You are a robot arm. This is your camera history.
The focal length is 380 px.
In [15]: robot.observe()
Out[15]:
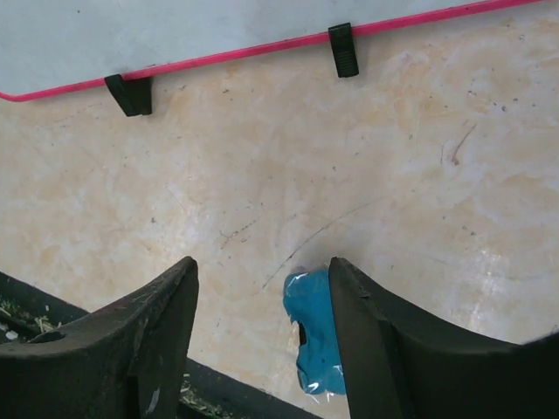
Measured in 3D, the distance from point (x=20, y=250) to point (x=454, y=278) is 13.2 inches.
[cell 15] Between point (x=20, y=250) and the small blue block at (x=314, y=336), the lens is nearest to the small blue block at (x=314, y=336).
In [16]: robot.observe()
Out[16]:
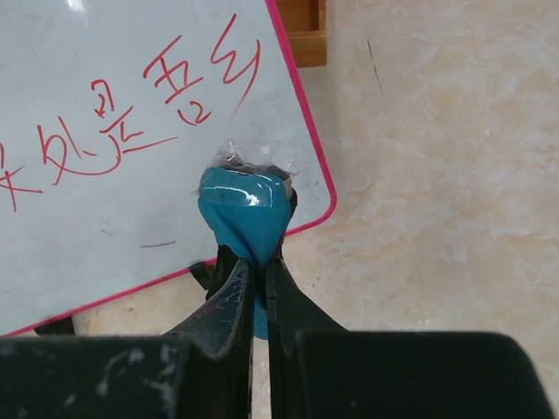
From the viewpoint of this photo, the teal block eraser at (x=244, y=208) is 5.0 inches away.
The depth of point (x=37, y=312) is 13.4 inches.
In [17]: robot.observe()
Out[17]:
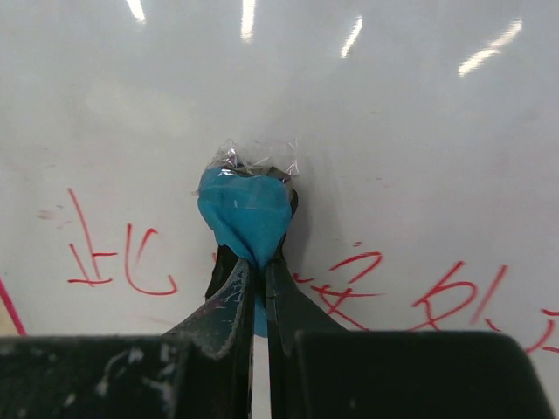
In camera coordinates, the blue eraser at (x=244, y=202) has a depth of 5.0 inches.
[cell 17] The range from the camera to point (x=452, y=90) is 4.5 inches.
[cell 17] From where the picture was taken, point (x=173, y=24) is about 5.0 inches away.
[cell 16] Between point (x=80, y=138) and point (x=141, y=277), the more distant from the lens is point (x=141, y=277).
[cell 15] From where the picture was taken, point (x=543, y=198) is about 8.5 inches away.
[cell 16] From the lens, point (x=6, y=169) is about 10.1 inches away.
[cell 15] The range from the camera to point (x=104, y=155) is 11.7 inches.
